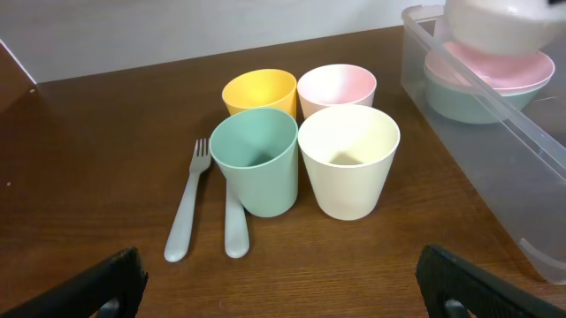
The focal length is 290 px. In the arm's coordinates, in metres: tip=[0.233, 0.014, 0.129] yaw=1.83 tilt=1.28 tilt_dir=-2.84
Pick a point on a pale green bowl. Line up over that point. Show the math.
Pale green bowl: pixel (468, 104)
Going straight down, the gripper lands: below the picture
Gap right in the picture ≈ 0.156 m
Gap up in the picture ≈ 0.173 m
Picture right, in the arm's axes = (cos(yaw), sin(yaw)) = (cos(1.83), sin(1.83)) = (-0.256, 0.967)
Picture up, in the arm's axes = (-sin(yaw), cos(yaw)) = (-0.967, -0.256)
Move = gap right × picture right + gap up × picture up = 0.156 × (-0.256, 0.967) + 0.173 × (-0.967, -0.256) = (-0.207, 0.107) m
Target = tip + move = (0.233, 0.014) + (-0.207, 0.107) = (0.026, 0.121) m
Length of the move = √((-0.207)² + 0.107²) = 0.233 m
Lined up to begin with (within 0.02 m)? 0.233 ≥ 0.02, so no
